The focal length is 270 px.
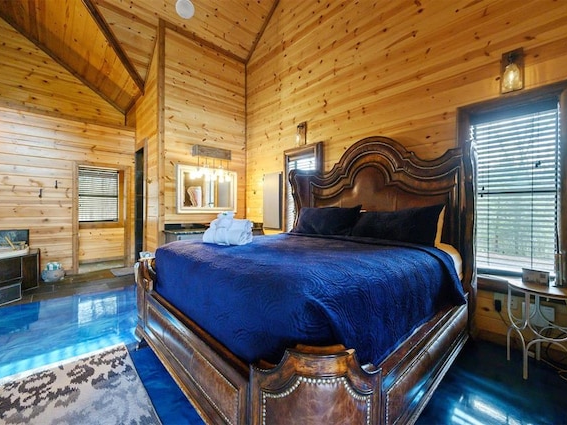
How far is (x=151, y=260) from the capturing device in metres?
2.40

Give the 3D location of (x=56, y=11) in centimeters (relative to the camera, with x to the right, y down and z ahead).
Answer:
(-334, -298, 412)

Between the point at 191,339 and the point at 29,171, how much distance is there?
16.6ft

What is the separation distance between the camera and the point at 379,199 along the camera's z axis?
2.87 meters

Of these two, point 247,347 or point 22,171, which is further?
point 22,171

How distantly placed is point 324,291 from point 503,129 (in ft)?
7.81

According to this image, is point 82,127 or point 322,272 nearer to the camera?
point 322,272

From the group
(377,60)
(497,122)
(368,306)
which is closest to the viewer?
(368,306)

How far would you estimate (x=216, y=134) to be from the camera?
4745 mm

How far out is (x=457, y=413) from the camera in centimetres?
148

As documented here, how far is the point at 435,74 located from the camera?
2.59 meters

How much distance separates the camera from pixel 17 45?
479cm

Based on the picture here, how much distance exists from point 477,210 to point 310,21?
352cm

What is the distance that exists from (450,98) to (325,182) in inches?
63.3

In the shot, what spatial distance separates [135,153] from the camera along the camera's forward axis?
558cm

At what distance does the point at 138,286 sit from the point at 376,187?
8.28ft

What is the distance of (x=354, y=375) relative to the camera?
930 mm

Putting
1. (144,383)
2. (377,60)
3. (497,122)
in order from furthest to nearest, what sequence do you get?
(377,60)
(497,122)
(144,383)

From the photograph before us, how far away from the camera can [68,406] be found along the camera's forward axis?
164cm

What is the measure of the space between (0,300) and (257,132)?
13.6 feet

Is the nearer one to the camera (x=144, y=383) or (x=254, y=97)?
(x=144, y=383)

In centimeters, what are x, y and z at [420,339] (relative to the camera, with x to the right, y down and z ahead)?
(76, 70, 143)

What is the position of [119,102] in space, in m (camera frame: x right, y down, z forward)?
(-3.36, -2.27, 5.66)
